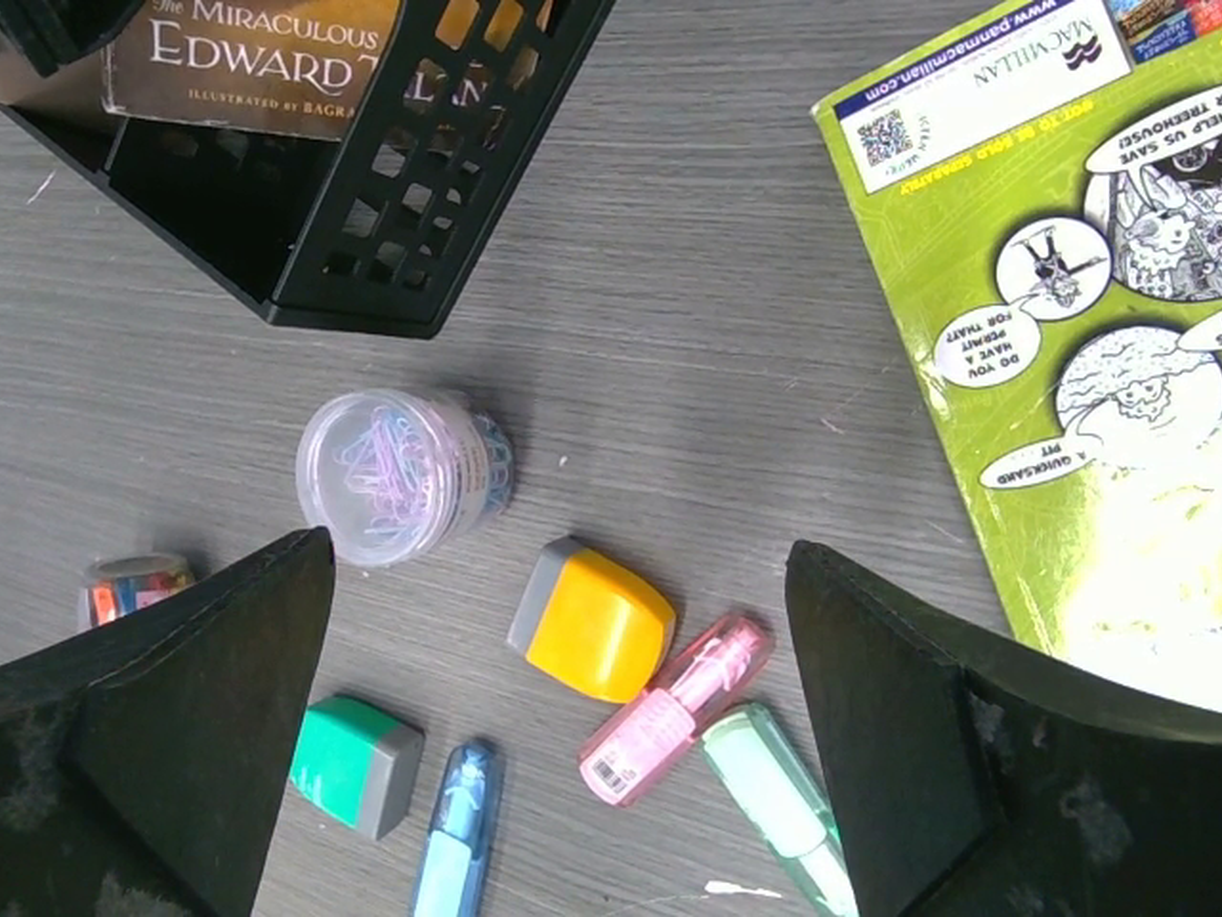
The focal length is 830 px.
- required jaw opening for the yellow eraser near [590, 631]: 0.05 meters
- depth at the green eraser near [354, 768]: 0.33 meters
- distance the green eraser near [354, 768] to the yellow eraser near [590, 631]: 0.12 meters
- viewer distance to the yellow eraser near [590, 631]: 0.28 meters
